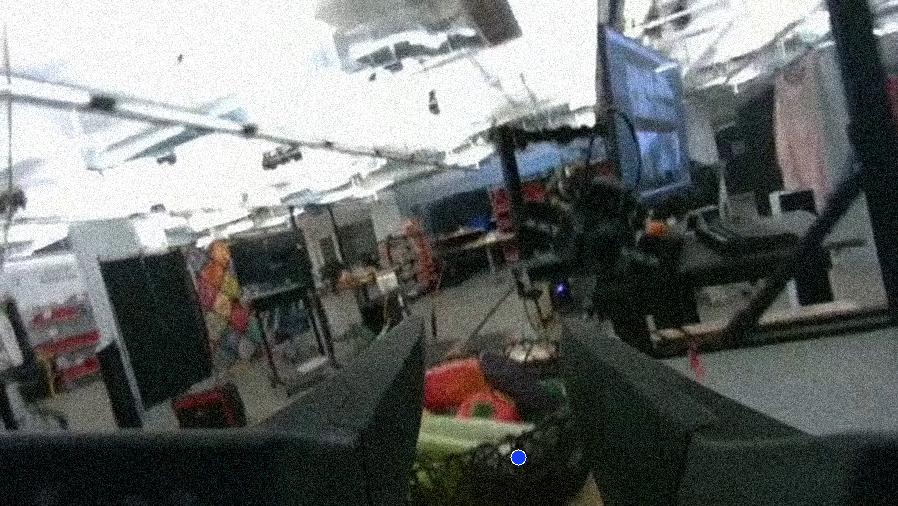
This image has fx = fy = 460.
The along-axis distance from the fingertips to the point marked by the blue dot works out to 22.2 cm.
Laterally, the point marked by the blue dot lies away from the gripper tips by 4.7 cm to the right.
